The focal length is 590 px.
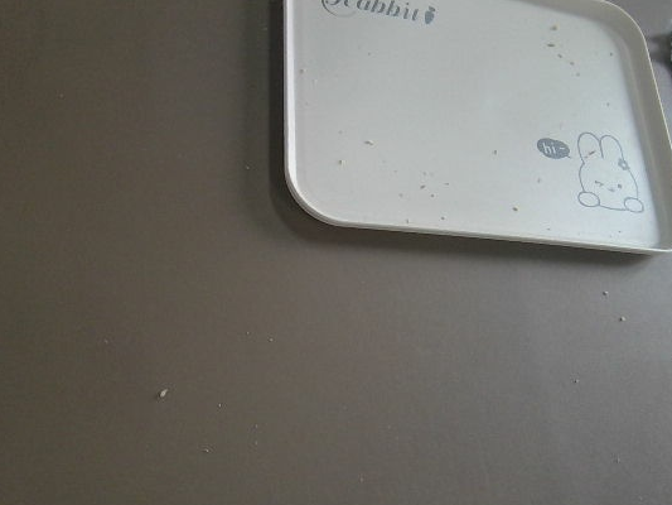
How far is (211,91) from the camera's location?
355mm

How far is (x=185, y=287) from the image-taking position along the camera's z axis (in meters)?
0.311

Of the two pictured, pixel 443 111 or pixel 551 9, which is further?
pixel 551 9

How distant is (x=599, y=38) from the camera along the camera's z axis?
48.5 cm

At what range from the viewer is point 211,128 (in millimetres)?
346

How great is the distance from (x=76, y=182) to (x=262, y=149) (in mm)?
105

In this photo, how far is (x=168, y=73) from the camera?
0.349 m

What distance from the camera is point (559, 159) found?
42.5cm

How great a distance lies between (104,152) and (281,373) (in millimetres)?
154

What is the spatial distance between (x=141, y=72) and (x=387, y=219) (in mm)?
168

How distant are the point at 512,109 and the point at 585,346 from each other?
0.175m

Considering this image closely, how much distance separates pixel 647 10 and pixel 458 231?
0.326m

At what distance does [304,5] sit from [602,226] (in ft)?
0.845

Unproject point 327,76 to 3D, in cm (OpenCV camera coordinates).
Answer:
(-0.6, -11.4, 38.4)

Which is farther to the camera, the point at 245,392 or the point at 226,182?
the point at 226,182

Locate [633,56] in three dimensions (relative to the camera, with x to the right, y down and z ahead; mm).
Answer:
(248, -163, 489)

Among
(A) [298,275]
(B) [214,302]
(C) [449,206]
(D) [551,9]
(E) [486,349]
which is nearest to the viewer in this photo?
(B) [214,302]

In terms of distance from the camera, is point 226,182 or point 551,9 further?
point 551,9

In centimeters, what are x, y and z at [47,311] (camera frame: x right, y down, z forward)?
(-14.0, 2.9, 28.5)

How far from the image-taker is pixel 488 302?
0.368 m

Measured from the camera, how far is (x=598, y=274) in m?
0.404

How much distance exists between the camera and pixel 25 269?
288 mm

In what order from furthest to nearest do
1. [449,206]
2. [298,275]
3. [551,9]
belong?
[551,9] → [449,206] → [298,275]
